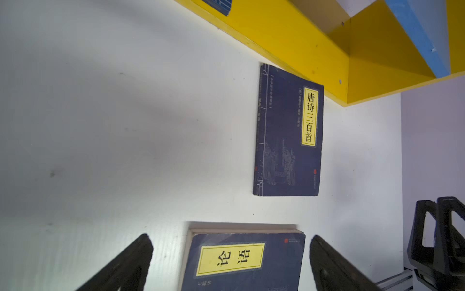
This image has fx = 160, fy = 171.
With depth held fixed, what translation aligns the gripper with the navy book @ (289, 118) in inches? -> right by 3.8 and up by 0.3
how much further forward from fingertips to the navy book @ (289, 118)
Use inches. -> 7.8
